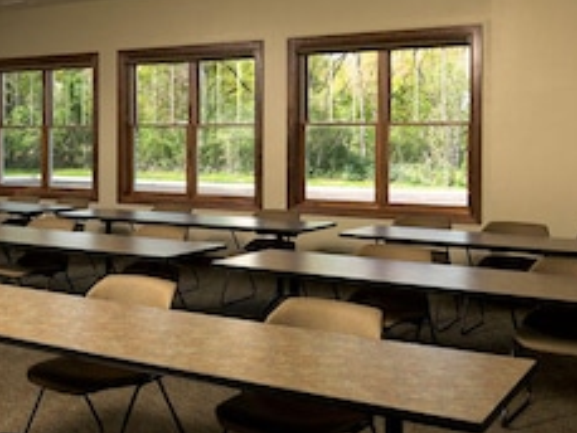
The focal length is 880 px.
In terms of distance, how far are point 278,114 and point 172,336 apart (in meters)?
6.00

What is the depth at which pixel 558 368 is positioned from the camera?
17.9ft

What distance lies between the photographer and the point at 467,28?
311 inches

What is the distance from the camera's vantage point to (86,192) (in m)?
10.2

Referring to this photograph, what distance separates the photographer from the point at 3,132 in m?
11.0

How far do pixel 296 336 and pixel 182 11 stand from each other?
6.94 m

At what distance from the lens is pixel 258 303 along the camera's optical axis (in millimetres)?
7463

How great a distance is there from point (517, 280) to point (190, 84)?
19.7 ft

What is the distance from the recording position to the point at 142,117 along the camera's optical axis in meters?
9.93

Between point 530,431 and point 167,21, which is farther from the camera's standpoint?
point 167,21

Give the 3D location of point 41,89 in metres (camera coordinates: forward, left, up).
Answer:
(10.64, 3.03, 1.55)

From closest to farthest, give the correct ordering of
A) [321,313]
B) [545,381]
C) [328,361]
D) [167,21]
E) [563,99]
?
1. [328,361]
2. [321,313]
3. [545,381]
4. [563,99]
5. [167,21]

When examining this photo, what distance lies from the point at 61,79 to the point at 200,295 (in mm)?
4140

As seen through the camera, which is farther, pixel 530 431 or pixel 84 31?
pixel 84 31

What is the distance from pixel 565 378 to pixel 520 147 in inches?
105

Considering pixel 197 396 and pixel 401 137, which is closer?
pixel 197 396

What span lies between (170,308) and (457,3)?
5.27 m

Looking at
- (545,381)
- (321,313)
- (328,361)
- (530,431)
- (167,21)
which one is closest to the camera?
(328,361)

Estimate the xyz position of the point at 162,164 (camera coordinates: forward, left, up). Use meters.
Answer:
(9.82, 1.43, 0.57)

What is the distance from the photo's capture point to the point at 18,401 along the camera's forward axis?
4451mm

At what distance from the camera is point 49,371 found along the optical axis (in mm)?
3554

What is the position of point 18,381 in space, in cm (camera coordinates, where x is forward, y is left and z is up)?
(485, 153, -93)

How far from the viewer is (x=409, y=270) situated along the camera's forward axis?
453cm
